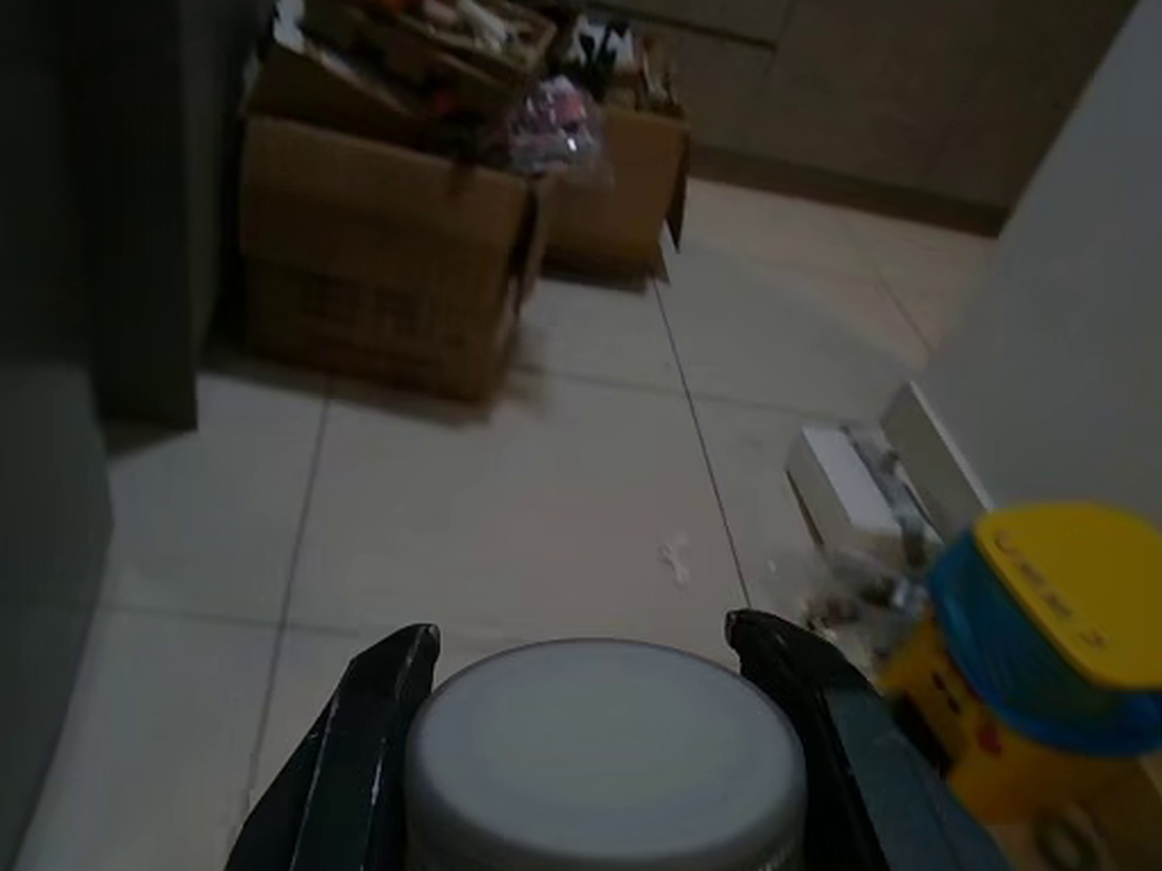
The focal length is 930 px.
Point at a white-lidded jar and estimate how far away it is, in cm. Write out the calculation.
Location: (600, 806)
Edge pixels: (409, 841), (802, 841)
Apparent size = 802 - 409 = 393 px
Actual size ~ 3.1 cm
Distance from the camera = focal length * actual size / apparent size = 930 * 3.1 / 393 = 7.3 cm
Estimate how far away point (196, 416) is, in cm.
112.2
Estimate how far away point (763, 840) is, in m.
0.070
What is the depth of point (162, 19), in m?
0.830
